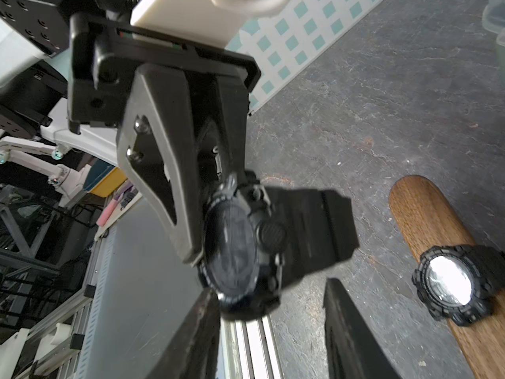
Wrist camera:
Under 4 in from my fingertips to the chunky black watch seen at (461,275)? no
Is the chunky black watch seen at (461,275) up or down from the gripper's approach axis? down
